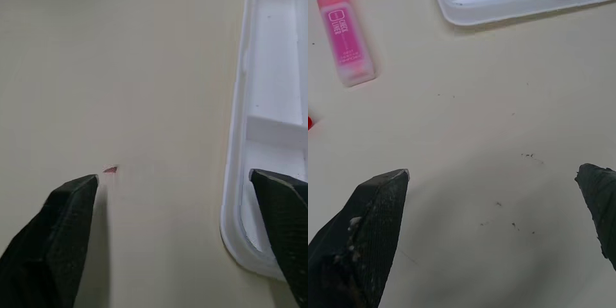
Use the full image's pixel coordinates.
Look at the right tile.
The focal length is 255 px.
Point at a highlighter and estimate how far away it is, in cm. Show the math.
Location: (345, 41)
Opposite edges: (330, 44), (363, 34)
Apparent size = sqrt((363 - 330)**2 + (44 - 34)**2) = 34 px
Actual size ~ 2.6 cm
Depth = focal length * actual size / apparent size = 255 * 2.6 / 34 = 19.5 cm
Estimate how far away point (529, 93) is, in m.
0.186
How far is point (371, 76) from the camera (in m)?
0.190
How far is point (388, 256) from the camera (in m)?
0.079
